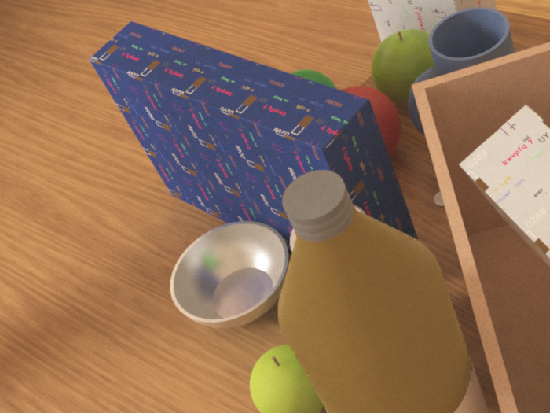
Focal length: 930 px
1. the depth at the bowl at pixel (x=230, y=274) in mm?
836 millimetres
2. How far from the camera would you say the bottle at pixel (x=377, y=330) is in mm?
443 millimetres
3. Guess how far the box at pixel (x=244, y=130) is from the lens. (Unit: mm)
700 millimetres
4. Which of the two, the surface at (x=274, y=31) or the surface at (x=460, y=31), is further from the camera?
the surface at (x=274, y=31)
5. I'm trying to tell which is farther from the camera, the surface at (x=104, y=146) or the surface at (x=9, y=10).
the surface at (x=9, y=10)
